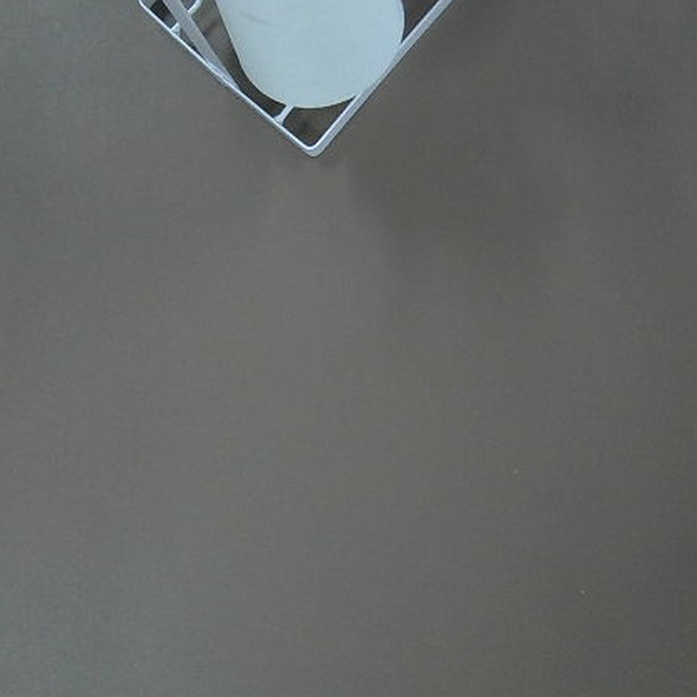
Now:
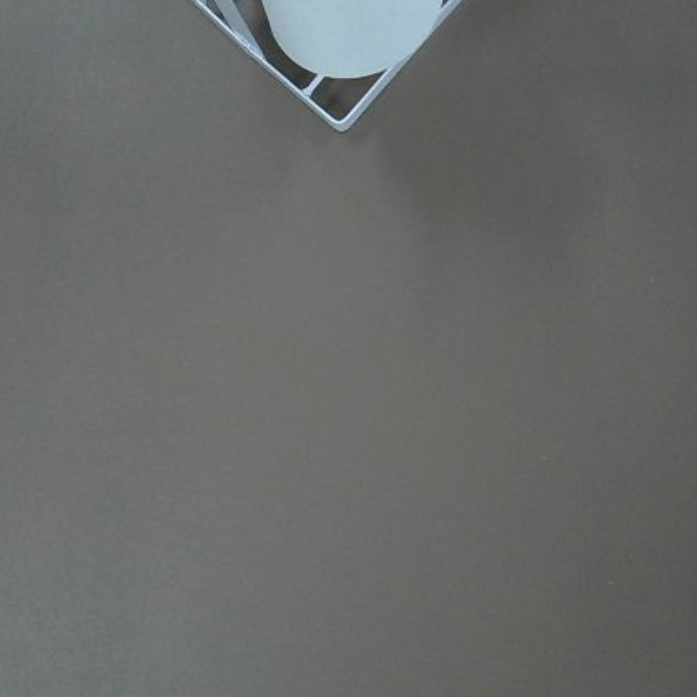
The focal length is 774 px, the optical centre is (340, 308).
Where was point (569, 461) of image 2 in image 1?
[540, 473]
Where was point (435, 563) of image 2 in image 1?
[411, 575]
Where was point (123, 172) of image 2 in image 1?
[103, 199]
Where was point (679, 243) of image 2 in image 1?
[641, 259]
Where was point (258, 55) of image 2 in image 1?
[231, 84]
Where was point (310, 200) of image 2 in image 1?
[284, 223]
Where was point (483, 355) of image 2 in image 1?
[454, 371]
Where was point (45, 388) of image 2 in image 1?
[28, 411]
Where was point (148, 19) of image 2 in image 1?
[125, 50]
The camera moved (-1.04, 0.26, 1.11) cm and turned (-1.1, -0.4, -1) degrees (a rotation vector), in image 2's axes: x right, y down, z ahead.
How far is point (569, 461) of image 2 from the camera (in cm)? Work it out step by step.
Match in image 1: (540, 473)
Lens distortion: small
With the camera's turn undone = (540, 473) rotated by (1.1, 0.4, 1) degrees = (542, 461)
Parallax in x = 542 - 569 = -27 px
Pixels from centre = 542 - 340 = 202 px
Depth = (focal length * move right - pixels from centre * move ahead) / parallax = (774 * (-1.04) - 202 * 1.11) / (-27) = (-804.96 - 224.22) / (-27) = -1029.18 / (-27) = 38.1 cm
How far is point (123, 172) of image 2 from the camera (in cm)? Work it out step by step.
Match in image 1: (103, 199)
Lens distortion: small
With the camera's turn undone = (103, 199) rotated by (1.1, 0.4, 1) degrees = (110, 180)
Parallax in x = 110 - 123 = -13 px
Pixels from centre = 110 - 340 = -230 px
Depth = (focal length * move right - pixels from centre * move ahead) / parallax = (774 * (-1.04) - (-230) * 1.11) / (-13) = (-804.96 - (-255.3)) / (-13) = -549.66 / (-13) = 42.3 cm
